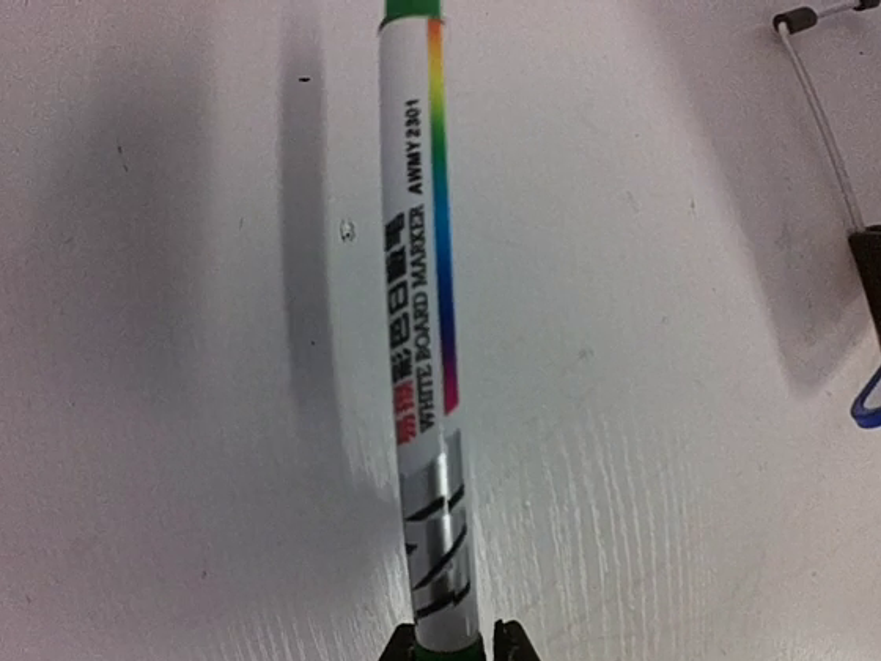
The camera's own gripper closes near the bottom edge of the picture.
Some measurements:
how do i move the hand so it points straight at the marker, left/right and up/down
In mm, please. Count right and up as positive.

[-7, 90]

How far should I advance the hand so its fingertips are level with the marker (mm)?

10

